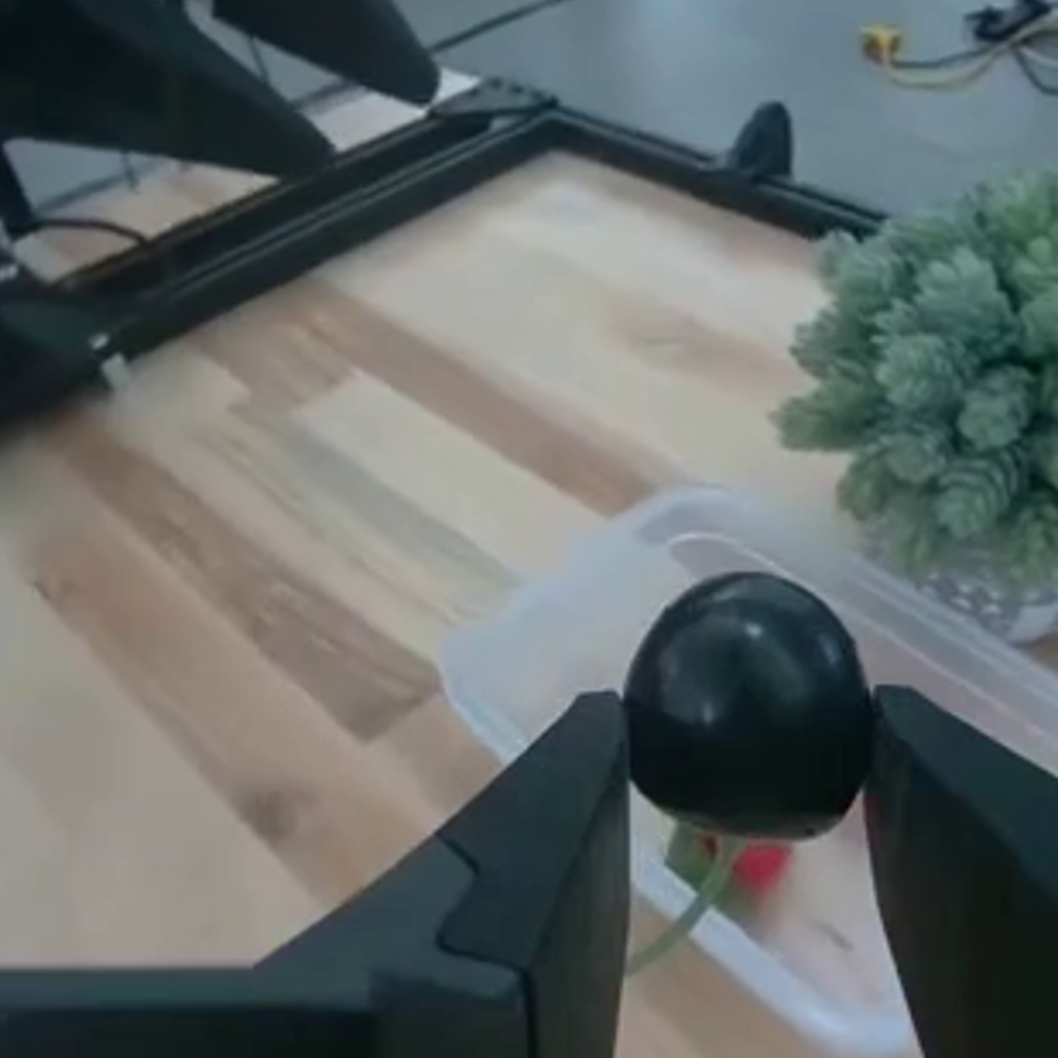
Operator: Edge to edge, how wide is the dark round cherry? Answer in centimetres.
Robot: 2.3
